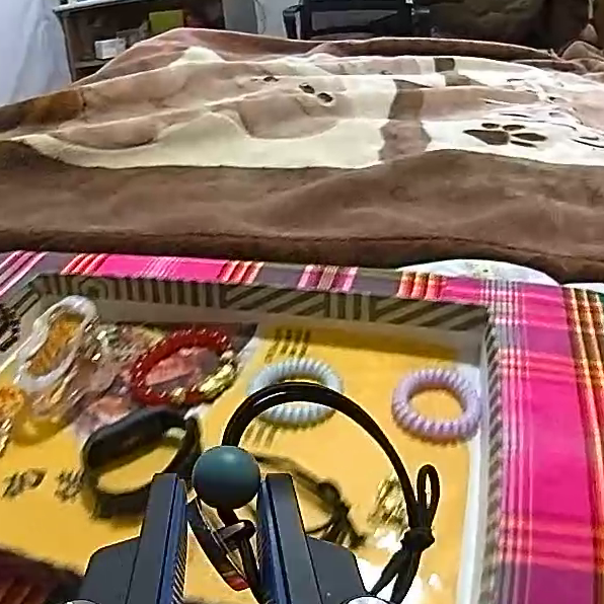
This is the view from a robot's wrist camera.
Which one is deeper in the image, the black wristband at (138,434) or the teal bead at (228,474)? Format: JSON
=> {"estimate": "black wristband"}
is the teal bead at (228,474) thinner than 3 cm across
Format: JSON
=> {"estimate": true}
